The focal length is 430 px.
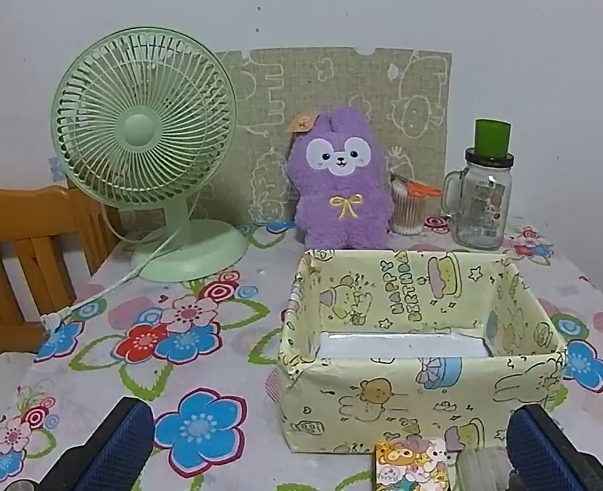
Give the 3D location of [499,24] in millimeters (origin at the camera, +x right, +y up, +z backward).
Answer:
(312, 366, -570)

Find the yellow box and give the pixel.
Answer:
(415,350)

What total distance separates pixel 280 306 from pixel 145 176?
211mm

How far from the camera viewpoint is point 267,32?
0.583 metres

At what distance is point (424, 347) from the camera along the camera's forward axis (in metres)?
0.383

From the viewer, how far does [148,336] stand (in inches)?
17.22

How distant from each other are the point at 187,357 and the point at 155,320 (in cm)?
8.5

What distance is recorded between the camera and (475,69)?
605mm

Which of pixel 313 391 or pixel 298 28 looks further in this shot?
pixel 298 28

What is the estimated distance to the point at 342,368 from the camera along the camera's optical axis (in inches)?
9.59

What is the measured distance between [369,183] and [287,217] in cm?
18.1

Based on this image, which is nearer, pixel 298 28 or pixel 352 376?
pixel 352 376

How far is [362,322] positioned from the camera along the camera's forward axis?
0.399m

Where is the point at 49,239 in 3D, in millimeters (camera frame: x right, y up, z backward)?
(-456, 18, -673)

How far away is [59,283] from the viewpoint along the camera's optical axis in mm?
709

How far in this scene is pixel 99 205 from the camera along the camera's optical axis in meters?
0.636

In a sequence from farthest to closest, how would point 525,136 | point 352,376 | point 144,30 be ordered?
point 525,136
point 144,30
point 352,376

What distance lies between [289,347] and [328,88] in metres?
0.472
